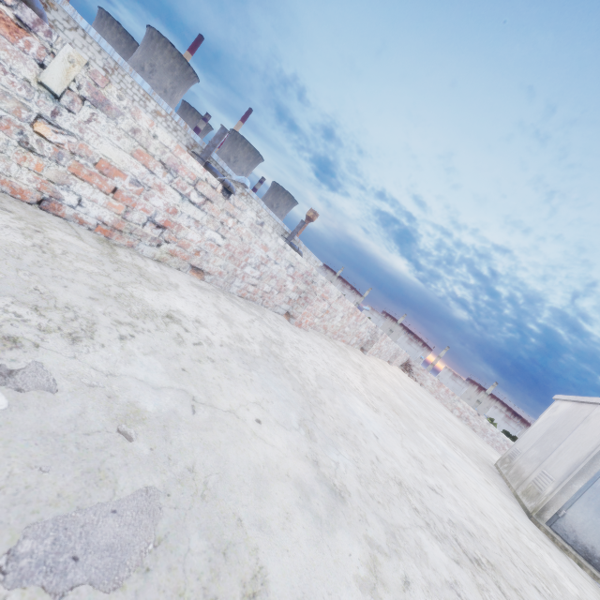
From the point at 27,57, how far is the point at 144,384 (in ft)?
5.12

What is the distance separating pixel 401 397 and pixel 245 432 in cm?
533

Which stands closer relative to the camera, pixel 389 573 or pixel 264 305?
pixel 389 573

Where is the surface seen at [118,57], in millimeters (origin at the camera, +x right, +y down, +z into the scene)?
(-9566, -12780, 15820)

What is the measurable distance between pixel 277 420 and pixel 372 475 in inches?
30.1

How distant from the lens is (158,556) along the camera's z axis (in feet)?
2.19

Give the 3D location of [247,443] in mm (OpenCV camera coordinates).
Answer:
(-214, 592, 1234)

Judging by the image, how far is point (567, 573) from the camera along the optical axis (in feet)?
10.8

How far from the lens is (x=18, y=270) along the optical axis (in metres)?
1.14

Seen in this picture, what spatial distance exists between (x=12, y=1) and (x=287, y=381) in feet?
7.61

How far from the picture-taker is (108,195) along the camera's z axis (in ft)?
6.20

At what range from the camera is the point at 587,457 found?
4.41 m

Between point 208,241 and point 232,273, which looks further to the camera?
point 232,273

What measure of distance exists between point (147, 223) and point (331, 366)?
2567 mm

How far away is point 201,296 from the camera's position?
2424mm

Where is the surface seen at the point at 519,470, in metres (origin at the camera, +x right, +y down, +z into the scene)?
(4.41, 3.41, 6.02)

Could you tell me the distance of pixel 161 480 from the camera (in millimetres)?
827

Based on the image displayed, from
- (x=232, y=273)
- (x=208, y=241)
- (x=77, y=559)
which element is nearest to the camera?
(x=77, y=559)

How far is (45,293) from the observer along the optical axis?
114 centimetres

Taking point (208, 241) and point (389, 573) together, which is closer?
point (389, 573)

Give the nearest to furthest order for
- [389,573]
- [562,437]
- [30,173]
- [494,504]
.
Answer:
[389,573]
[30,173]
[494,504]
[562,437]

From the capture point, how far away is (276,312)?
13.4 feet

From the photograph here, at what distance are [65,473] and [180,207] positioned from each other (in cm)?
196
